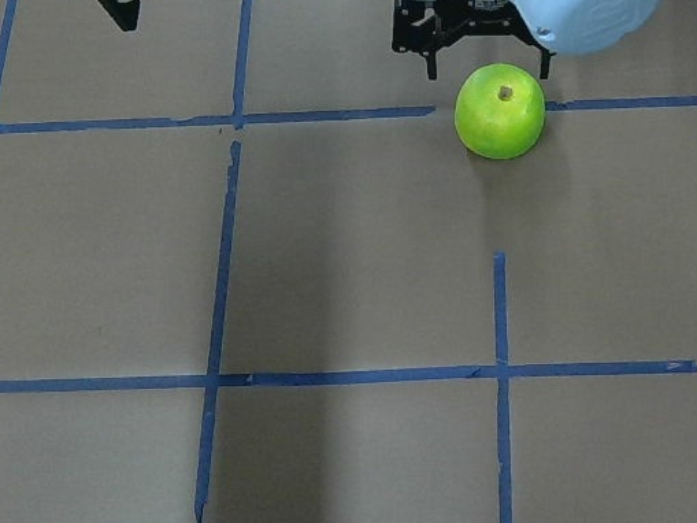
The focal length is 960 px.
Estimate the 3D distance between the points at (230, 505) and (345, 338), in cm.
15.5
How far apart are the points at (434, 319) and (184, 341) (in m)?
0.214
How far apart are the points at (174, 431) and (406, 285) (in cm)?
22.1
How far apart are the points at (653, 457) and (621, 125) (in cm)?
28.7
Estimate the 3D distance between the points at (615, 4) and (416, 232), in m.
0.400
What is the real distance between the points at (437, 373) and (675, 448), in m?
0.199
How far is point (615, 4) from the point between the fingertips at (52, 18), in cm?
32.0
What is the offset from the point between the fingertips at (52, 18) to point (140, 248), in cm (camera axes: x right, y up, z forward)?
-5.4, -17.1, 29.7
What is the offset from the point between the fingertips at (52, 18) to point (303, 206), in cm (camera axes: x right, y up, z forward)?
8.8, -13.4, 30.9
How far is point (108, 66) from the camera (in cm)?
92.9
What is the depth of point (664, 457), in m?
0.750
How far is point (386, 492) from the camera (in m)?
0.750
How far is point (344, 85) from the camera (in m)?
0.902
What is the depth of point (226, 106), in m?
0.903
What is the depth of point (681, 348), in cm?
78.7
